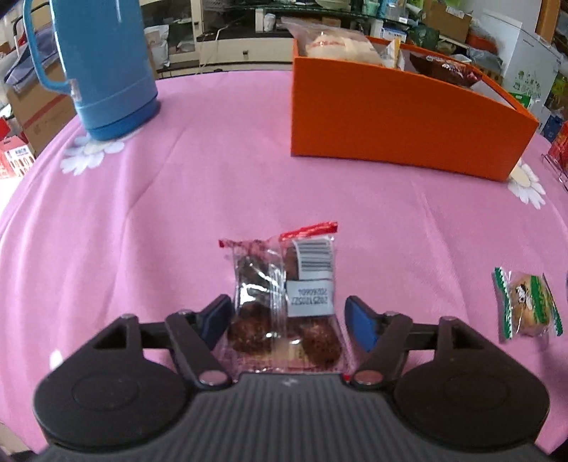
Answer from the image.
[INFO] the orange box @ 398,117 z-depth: 0.211 m
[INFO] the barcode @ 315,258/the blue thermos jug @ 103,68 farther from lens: The blue thermos jug
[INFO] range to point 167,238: 0.191 m
